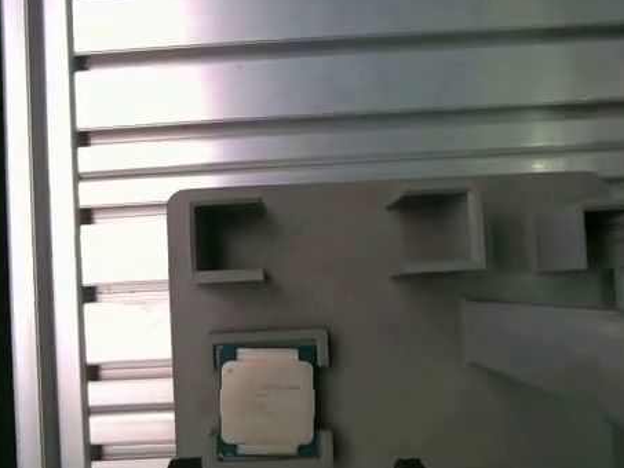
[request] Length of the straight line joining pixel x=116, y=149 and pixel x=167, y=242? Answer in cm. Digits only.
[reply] 5.6
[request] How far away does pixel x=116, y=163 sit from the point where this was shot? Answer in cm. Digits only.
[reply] 27.5
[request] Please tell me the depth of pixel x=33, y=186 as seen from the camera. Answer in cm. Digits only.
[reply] 27.0
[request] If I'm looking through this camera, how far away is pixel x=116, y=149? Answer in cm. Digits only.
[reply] 27.6
